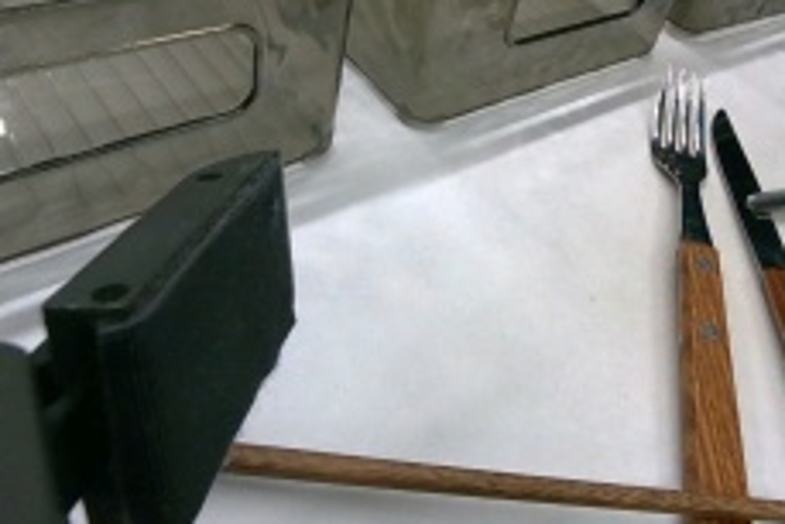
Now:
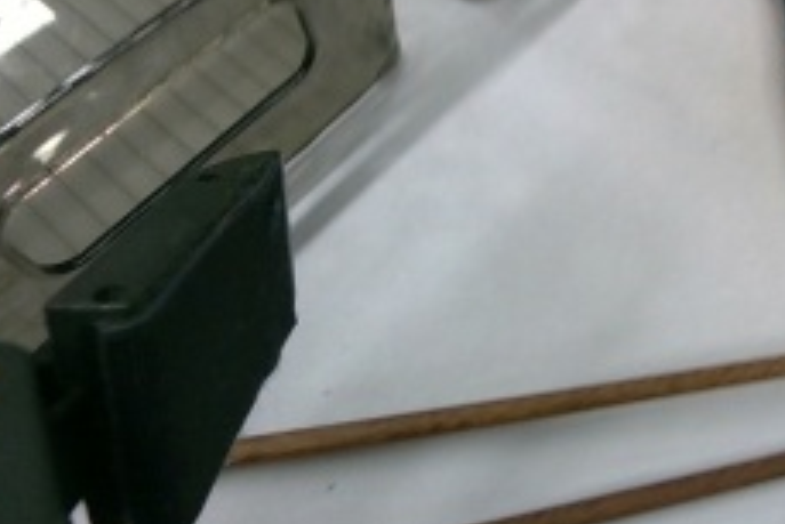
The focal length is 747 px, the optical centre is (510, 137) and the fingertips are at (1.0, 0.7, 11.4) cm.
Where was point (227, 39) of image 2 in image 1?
[180, 42]
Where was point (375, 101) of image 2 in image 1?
[294, 176]
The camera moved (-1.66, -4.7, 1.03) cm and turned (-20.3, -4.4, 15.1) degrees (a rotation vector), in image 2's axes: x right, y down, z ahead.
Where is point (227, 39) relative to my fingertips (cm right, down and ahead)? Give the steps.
Same point in image 1: (180, 42)
Lens distortion: small
Without the rotation = (180, 42) rotated by (20.3, 4.4, -15.1) degrees = (170, -148)
Shift in y = -148 - 39 = -187 px
Pixels from centre = -148 - 137 = -285 px
Depth = (focal length * move down - pixels from centre * move ahead) / shift = (747 * (-4.7) - (-285) * 1.03) / (-187) = (-3510.9 - (-293.55)) / (-187) = -3217.35 / (-187) = 17.2 cm
Right of the camera = (x - centre x) * depth / focal length = (227 - 510) * 17.2 / 747 = -6.5 cm
Down from the camera = (y - centre y) * depth / focal length = (39 - 137) * 17.2 / 747 = -2.3 cm
Offset = (right, down, depth) - fingertips = (-6.5, -2.3, 17.2) - (1.0, 0.7, 11.4) = (-7.5, -3.0, 5.8) cm
Between the fingers? no
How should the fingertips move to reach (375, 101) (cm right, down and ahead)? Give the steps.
Same point in image 1: (294, 176)
Lens distortion: small
Without the rotation = (294, 176) rotated by (20.3, 4.4, -15.1) degrees = (331, -41)
Shift in y = -41 - 101 = -142 px
Pixels from centre = -41 - 137 = -178 px
Depth = (focal length * move down - pixels from centre * move ahead) / shift = (747 * (-4.7) - (-178) * 1.03) / (-142) = (-3510.9 - (-183.34)) / (-142) = -3327.56 / (-142) = 23.4 cm
Right of the camera = (x - centre x) * depth / focal length = (375 - 510) * 23.4 / 747 = -4.2 cm
Down from the camera = (y - centre y) * depth / focal length = (101 - 137) * 23.4 / 747 = -1.1 cm
Offset = (right, down, depth) - fingertips = (-4.2, -1.1, 23.4) - (1.0, 0.7, 11.4) = (-5.2, -1.8, 12.0) cm
Between the fingers? no
